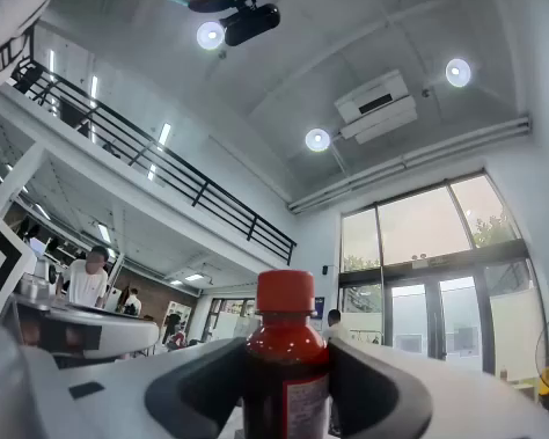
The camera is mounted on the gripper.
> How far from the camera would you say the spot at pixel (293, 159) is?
5.18 metres
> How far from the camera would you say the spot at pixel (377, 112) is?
3.11 metres
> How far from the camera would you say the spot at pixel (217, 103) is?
4.48 metres
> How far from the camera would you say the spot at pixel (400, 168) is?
3.35 metres
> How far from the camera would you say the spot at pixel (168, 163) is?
3.13 metres
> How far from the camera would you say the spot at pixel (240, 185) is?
4.29 metres
